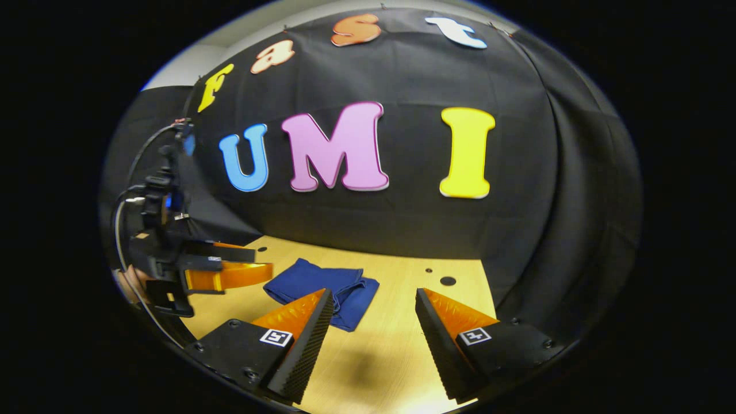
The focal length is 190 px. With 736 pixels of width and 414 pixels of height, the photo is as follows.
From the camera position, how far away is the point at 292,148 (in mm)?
606

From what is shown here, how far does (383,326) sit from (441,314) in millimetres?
384

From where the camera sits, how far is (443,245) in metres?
0.628

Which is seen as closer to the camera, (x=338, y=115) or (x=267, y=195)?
(x=338, y=115)

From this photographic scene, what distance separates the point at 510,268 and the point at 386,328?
589mm

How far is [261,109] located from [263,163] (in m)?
0.271

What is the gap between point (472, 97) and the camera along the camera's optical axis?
0.366 metres

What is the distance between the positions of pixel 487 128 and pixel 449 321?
55.5cm

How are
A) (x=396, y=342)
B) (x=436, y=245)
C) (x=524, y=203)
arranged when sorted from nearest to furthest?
(x=396, y=342), (x=524, y=203), (x=436, y=245)

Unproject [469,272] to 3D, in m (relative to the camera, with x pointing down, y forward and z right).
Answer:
(0.245, 0.546, 0.353)

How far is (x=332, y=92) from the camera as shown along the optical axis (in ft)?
1.555

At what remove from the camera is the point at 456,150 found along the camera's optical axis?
1.536 feet

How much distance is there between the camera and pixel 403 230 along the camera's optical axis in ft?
2.123

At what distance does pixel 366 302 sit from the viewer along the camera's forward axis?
1.548 ft

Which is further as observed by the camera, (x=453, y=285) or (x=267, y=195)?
(x=267, y=195)

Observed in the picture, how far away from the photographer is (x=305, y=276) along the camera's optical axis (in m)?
0.578

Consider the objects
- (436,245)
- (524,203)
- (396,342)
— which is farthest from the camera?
(436,245)

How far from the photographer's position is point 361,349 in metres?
0.309

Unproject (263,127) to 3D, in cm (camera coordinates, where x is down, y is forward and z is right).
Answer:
(-38.2, 58.0, -42.8)

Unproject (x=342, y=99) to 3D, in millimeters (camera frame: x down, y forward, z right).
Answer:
(-406, 480, -83)

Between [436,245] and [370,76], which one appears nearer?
[370,76]

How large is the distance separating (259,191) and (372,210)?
22.26 inches

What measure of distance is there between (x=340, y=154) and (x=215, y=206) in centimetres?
99.9
